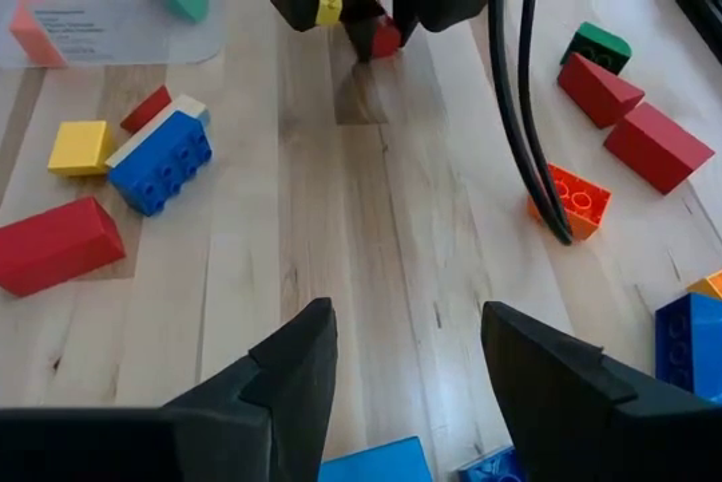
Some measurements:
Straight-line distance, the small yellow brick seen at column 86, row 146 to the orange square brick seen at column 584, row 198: 33.0 cm.
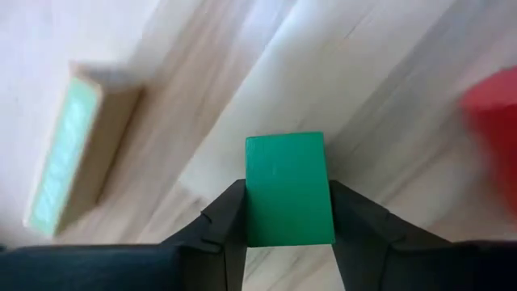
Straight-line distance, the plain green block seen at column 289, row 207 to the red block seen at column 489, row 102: 7.5 cm.
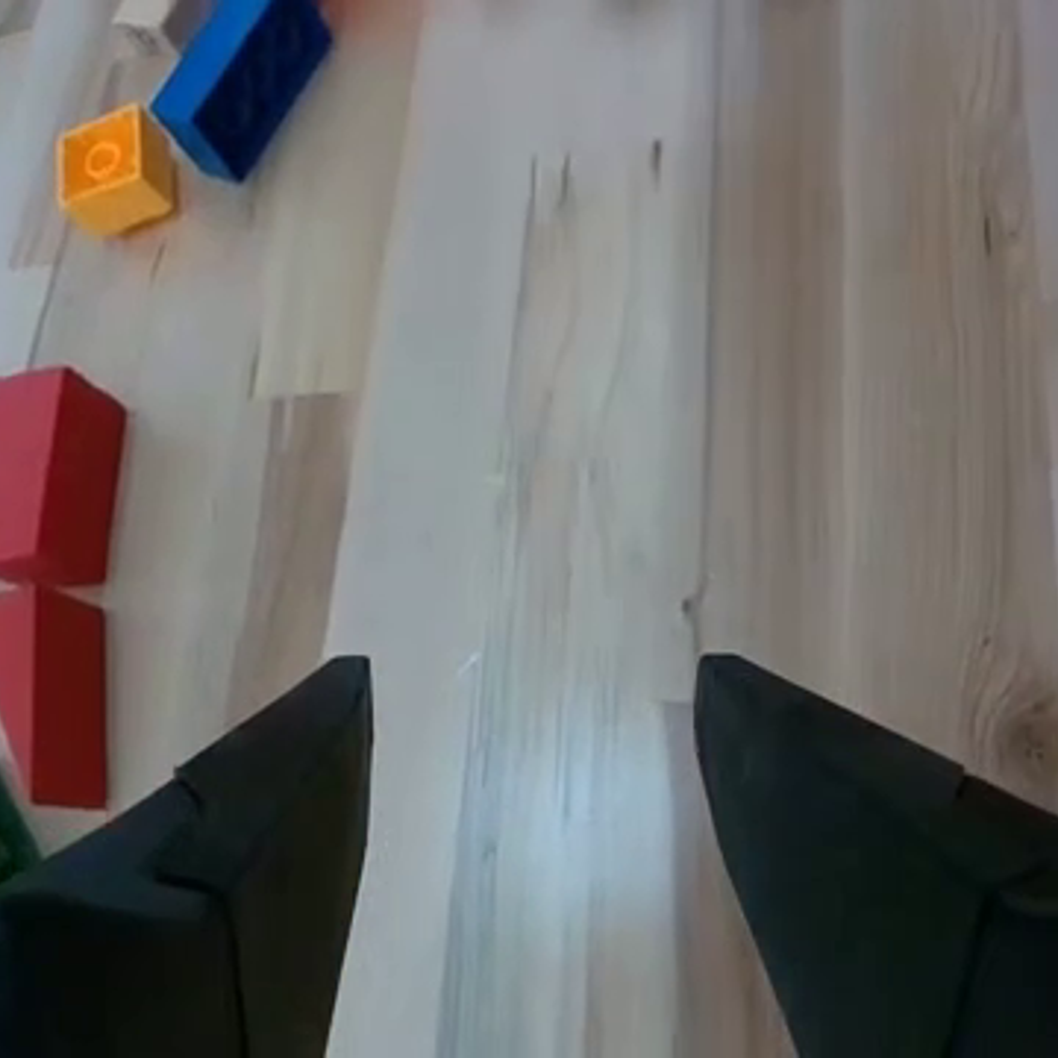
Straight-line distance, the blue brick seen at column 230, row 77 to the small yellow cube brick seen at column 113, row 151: 5.0 cm.
